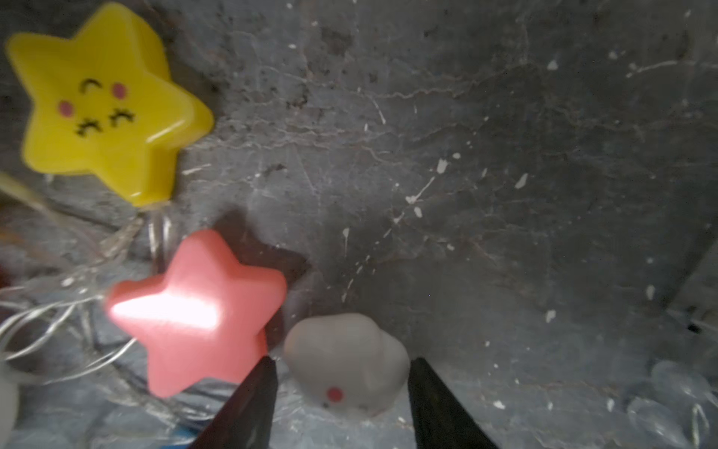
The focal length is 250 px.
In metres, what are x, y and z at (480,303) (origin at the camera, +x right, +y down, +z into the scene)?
(0.062, 0.034, 0.115)

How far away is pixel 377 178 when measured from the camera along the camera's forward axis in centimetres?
10.5

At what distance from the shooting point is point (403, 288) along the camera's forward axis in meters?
0.11

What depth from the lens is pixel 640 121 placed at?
110mm

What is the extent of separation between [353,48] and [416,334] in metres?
0.12

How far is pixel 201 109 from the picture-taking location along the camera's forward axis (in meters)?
0.09

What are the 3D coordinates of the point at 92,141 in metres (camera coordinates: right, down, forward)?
(-0.085, -0.026, 0.084)

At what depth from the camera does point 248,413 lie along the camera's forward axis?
68mm

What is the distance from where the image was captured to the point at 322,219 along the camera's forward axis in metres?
0.10

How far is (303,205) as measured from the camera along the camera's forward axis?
104 mm

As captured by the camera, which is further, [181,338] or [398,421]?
[398,421]

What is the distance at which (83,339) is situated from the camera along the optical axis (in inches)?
4.12

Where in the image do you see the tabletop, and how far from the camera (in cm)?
(505,156), 10.8 cm

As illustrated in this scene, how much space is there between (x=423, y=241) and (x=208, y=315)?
0.09m

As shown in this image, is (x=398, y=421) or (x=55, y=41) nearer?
(x=55, y=41)

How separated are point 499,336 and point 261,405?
107 mm

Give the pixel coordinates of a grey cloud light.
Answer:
(345, 365)

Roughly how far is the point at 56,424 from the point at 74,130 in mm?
118
